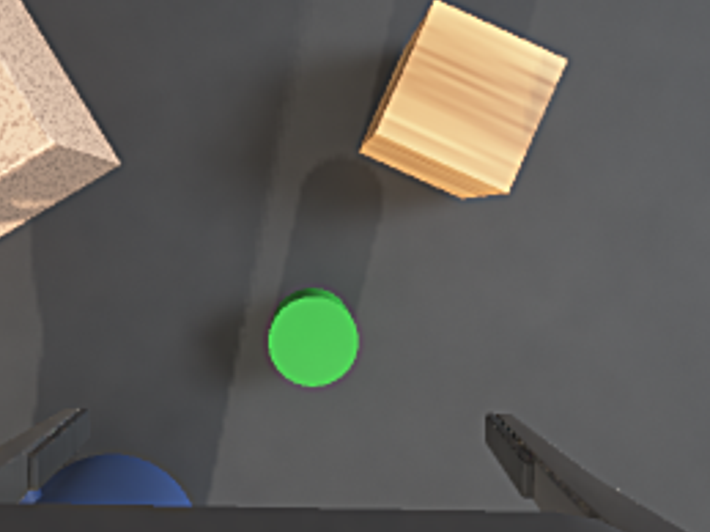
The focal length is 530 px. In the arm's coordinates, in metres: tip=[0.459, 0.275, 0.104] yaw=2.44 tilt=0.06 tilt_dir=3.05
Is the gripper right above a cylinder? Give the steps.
Cylinder: pixel (313, 338)
Going straight down, the gripper lands at: (289, 368)
Gap right in the picture ≈ 0.009 m
Gap up in the picture ≈ 0.011 m
Picture right, in the arm's axes = (cos(yaw), sin(yaw)) = (cos(2.44), sin(2.44)) = (-0.764, 0.645)
Picture up, in the arm's axes = (-sin(yaw), cos(yaw)) = (-0.645, -0.764)
Move = gap right × picture right + gap up × picture up = 0.009 × (-0.764, 0.645) + 0.011 × (-0.645, -0.764) = (-0.014, -0.003) m
Target = tip + move = (0.459, 0.275) + (-0.014, -0.003) = (0.445, 0.272) m
Length of the move = √((-0.014)² + (-0.003)²) = 0.014 m
Lined up (within 0.02 m)? 0.014 < 0.02, so yes
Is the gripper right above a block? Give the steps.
Block: pixel (461, 105)
Going straight down, the gripper lands at: (289, 368)
Gap right in the picture ≈ 0.057 m
Gap up in the picture ≈ 0.095 m
Picture right, in the arm's axes = (cos(yaw), sin(yaw)) = (cos(2.44), sin(2.44)) = (-0.764, 0.645)
Picture up, in the arm's axes = (-sin(yaw), cos(yaw)) = (-0.645, -0.764)
Move = gap right × picture right + gap up × picture up = 0.057 × (-0.764, 0.645) + 0.095 × (-0.645, -0.764) = (-0.105, -0.036) m
Target = tip + move = (0.459, 0.275) + (-0.105, -0.036) = (0.354, 0.239) m
Length of the move = √((-0.105)² + (-0.036)²) = 0.111 m
Lined up (within 0.02 m)? 0.111 ≥ 0.02, so no
